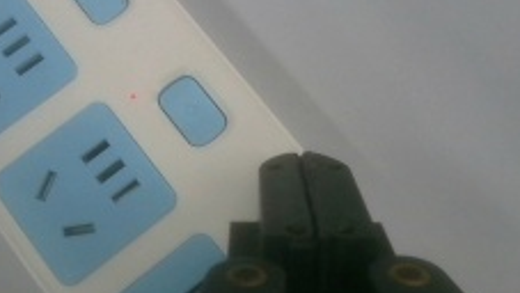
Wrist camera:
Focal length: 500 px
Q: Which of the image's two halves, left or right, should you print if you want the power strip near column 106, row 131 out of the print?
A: Right
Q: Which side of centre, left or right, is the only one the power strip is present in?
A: Left
